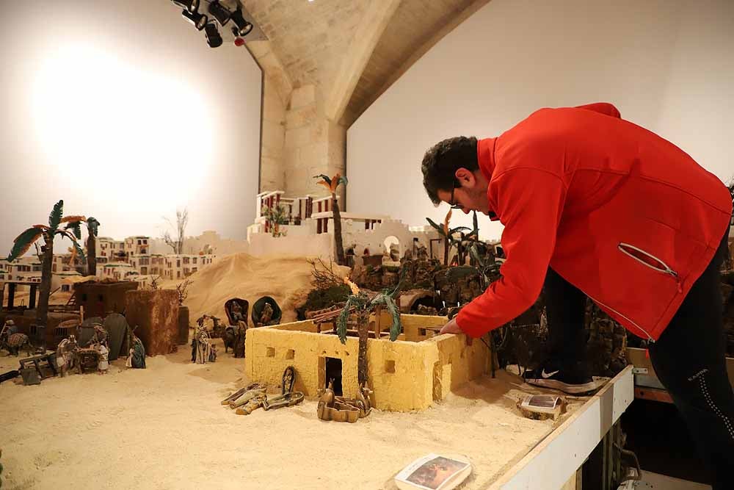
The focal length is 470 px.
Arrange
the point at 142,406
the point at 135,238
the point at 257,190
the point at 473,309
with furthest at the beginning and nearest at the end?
1. the point at 257,190
2. the point at 135,238
3. the point at 142,406
4. the point at 473,309

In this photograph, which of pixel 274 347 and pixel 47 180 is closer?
pixel 274 347

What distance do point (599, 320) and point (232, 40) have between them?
20.5 ft

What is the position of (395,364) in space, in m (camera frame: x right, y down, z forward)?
(0.15, 0.64, 2.50)

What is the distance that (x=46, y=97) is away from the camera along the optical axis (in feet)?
17.5

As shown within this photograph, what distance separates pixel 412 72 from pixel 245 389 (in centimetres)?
666

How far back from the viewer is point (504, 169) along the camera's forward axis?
1.79 metres

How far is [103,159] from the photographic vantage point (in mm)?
5855

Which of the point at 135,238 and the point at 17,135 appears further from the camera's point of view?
the point at 135,238

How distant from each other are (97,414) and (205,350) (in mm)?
1220

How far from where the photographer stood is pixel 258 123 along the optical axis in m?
8.60

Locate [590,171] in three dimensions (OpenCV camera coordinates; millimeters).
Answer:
(852, -280, 1782)

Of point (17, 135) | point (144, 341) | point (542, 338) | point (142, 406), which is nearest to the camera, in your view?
point (142, 406)

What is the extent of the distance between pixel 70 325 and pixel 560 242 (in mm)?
3900

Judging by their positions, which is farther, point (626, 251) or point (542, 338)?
point (542, 338)

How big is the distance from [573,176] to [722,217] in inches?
22.3

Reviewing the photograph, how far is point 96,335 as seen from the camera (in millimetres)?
3436

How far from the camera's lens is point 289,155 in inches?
361

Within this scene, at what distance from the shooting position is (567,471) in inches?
75.4

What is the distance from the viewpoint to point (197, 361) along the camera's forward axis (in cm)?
363

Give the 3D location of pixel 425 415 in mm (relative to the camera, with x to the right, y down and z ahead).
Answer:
(297, 868, 2383)

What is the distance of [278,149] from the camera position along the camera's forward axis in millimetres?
9062

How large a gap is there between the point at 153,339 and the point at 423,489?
3067 millimetres
